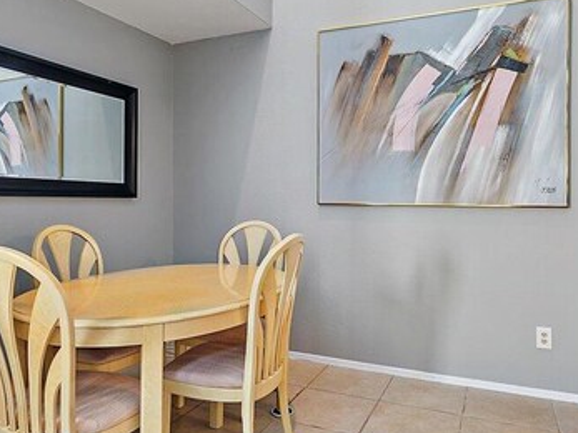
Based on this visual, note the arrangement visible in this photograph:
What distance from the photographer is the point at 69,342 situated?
1.34 metres

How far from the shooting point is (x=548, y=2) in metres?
2.54

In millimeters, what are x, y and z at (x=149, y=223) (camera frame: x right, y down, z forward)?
(-1041, 51, 3457)

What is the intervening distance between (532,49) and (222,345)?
2281 millimetres

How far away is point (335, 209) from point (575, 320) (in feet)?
4.87

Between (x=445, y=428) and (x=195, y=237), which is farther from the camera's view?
(x=195, y=237)

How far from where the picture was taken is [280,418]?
2.29 metres

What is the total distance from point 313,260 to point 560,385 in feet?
5.14

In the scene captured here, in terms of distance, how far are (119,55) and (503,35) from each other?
2437 millimetres

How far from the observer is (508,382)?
2744mm

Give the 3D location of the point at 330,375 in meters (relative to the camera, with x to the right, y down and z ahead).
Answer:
(0.26, 0.99, 2.97)

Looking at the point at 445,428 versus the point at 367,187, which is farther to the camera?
the point at 367,187

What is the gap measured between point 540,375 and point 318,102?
209 centimetres

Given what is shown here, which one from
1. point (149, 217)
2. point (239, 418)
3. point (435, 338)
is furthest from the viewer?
point (149, 217)

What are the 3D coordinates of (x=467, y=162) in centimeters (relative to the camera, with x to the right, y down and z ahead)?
(104, -32, 273)

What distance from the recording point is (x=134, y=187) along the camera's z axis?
10.8 ft

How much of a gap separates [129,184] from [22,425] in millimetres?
2034

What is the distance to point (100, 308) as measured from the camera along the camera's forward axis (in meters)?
1.65

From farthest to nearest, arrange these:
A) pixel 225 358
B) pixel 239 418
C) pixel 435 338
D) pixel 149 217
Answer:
pixel 149 217, pixel 435 338, pixel 239 418, pixel 225 358

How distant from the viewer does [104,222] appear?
121 inches

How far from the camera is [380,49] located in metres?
2.93

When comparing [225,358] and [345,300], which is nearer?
[225,358]

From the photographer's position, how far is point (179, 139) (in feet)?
11.9
